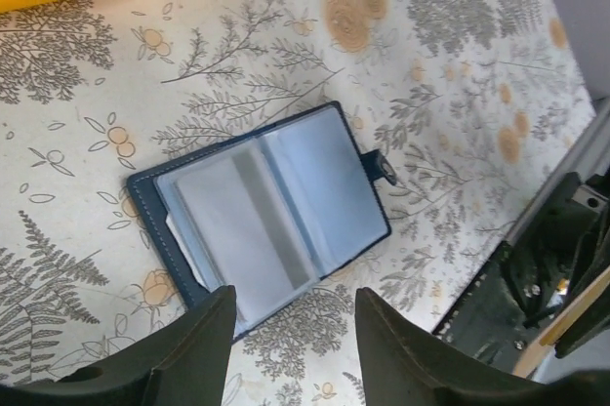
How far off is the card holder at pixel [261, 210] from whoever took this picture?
Roughly 24.3 centimetres from the viewpoint.
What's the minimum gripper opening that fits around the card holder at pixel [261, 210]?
Somewhere near 9.8 centimetres.
